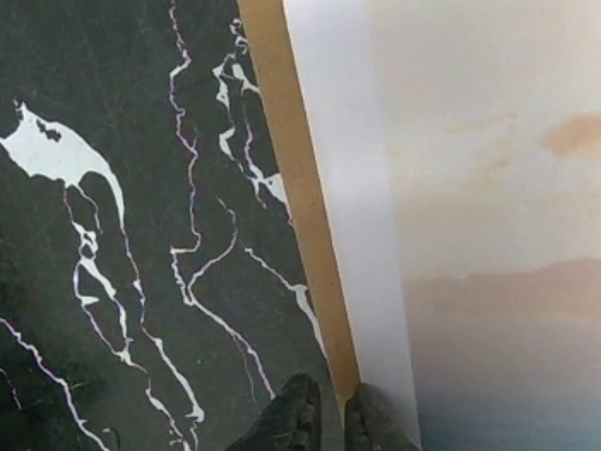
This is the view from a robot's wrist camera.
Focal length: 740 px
A string stretched from the surface at (535, 302) to the surface at (113, 285) would measure 9.3 cm.
The surface at (235, 417) appears at a camera distance of 16.5 cm.
The distance from the camera to the surface at (250, 129) is 14.5 cm.
The extra depth of the surface at (113, 285) over the surface at (338, 294) is 2.4 cm.
Judging by eye, the surface at (298, 244) is 14.7 cm from the camera.
